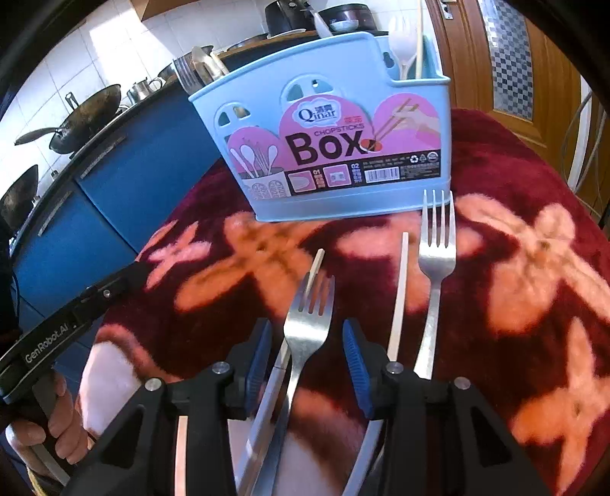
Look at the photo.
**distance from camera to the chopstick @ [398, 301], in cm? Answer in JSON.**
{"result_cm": 12.1}

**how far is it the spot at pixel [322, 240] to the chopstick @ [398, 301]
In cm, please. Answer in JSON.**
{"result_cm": 7.9}

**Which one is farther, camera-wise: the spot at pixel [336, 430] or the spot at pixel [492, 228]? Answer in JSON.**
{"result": "spot at pixel [492, 228]"}

